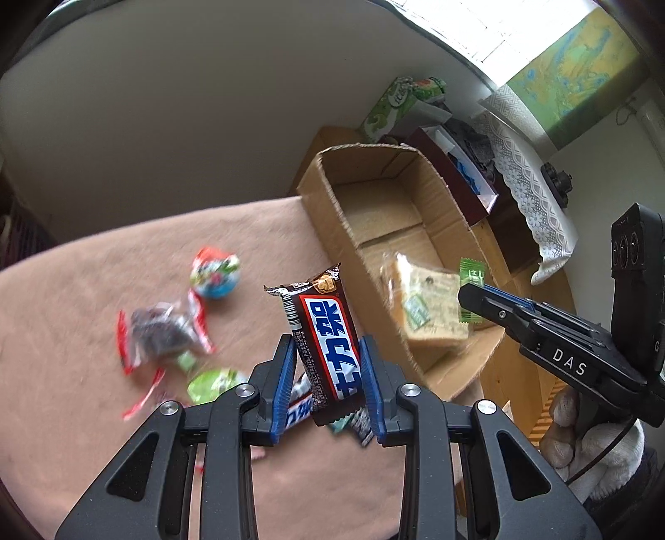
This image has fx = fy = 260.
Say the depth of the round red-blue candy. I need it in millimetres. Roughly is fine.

190 millimeters

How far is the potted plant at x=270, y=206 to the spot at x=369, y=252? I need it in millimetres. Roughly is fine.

potted plant not found

